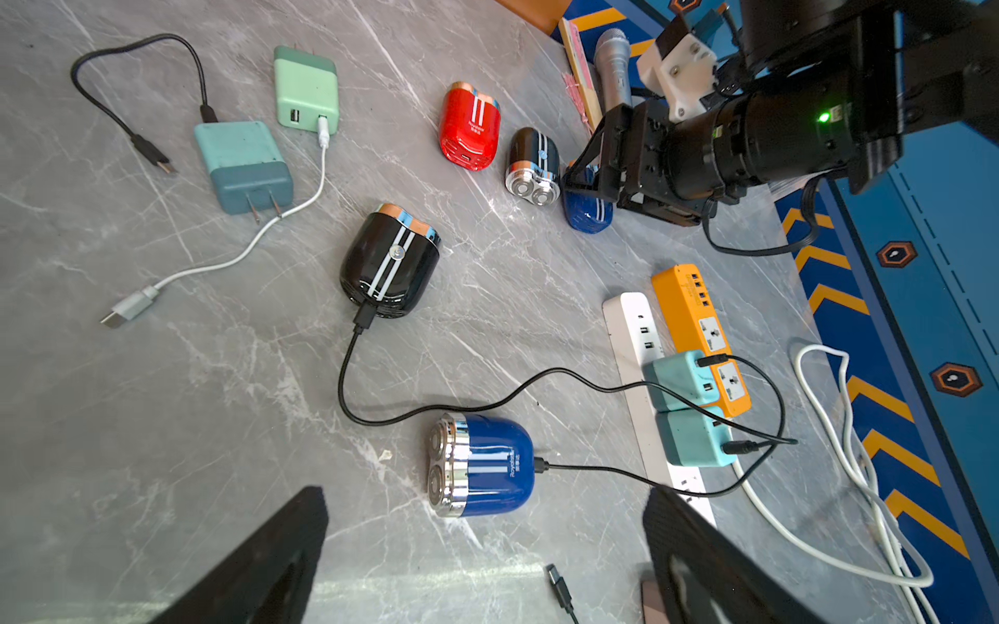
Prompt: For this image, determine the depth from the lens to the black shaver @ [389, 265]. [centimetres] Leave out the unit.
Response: 22.7

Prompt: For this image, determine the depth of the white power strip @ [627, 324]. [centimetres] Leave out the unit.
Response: 33.2

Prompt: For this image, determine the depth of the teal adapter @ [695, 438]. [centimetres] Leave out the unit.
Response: 27.6

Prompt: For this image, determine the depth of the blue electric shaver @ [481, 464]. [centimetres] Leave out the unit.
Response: 21.2

